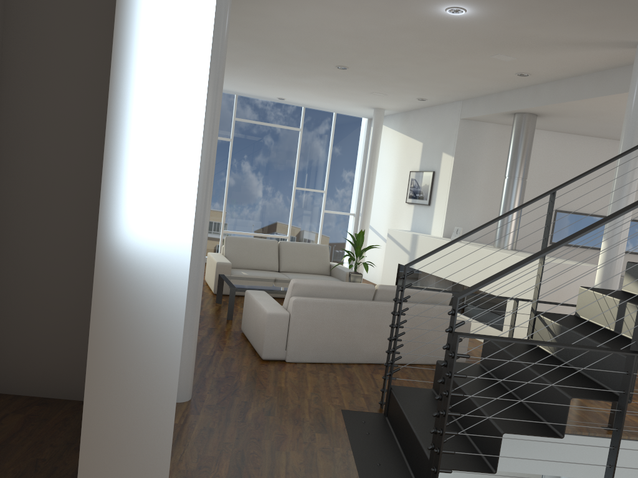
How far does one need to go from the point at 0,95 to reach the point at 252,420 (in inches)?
76.6

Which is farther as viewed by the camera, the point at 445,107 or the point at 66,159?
the point at 445,107

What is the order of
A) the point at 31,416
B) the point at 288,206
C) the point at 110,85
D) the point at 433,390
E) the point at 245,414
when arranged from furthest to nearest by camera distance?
the point at 288,206 > the point at 433,390 > the point at 245,414 > the point at 31,416 > the point at 110,85

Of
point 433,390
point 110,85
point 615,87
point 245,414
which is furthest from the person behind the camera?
point 615,87

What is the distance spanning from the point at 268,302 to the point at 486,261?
2.26m

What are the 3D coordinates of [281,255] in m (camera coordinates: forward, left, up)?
(6.45, 0.43, -0.02)

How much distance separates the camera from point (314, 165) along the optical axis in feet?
27.3

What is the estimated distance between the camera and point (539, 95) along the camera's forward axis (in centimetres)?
506

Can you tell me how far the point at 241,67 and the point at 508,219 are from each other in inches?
127

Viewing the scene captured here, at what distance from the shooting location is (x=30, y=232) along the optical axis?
8.63 ft

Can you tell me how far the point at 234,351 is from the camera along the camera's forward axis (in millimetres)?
3846

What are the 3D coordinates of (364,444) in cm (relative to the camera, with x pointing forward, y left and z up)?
(265, -22, -91)

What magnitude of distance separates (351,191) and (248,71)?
297 cm

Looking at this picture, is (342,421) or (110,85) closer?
(110,85)

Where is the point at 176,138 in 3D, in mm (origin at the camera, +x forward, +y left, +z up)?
(809, 208, 169)

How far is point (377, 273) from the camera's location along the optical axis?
309 inches

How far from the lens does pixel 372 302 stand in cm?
390

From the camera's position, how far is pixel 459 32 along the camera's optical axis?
389 centimetres

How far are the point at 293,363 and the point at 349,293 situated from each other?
0.63m

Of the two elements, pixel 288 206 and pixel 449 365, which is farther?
pixel 288 206

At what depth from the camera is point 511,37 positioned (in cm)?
385

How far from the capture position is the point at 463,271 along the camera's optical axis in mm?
5427

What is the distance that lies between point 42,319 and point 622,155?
308 cm
